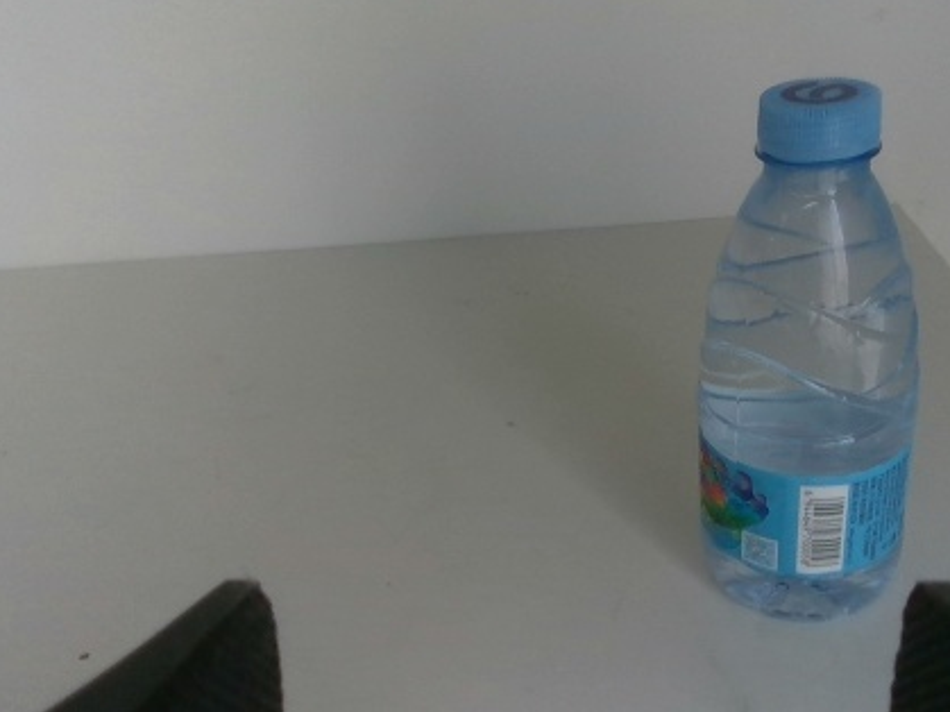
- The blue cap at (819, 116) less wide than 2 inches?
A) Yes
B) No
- A
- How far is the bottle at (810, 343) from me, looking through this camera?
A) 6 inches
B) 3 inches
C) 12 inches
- C
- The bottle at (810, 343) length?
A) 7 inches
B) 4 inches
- A
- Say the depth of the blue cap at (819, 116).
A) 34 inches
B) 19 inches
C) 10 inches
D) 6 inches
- C
